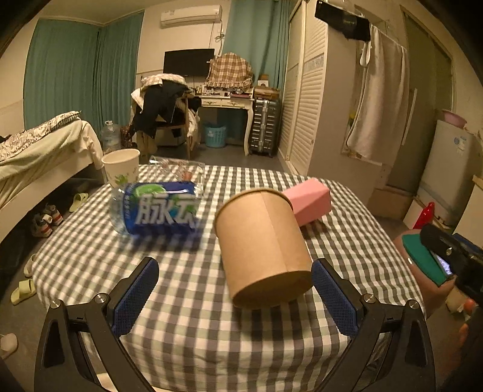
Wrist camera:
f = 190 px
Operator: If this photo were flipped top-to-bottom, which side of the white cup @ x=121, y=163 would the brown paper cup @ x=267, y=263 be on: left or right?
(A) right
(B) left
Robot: (A) right
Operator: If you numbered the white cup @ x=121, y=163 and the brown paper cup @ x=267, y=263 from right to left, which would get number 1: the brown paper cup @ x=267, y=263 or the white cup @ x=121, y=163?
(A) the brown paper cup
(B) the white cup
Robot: (A) the brown paper cup
